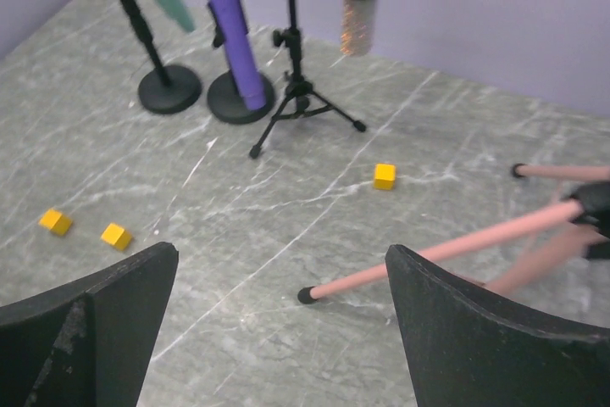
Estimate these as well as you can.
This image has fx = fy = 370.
### how far to the purple microphone at column 250, row 86 from the fingertips
A: 28.2 inches
B: 14.7 inches
B

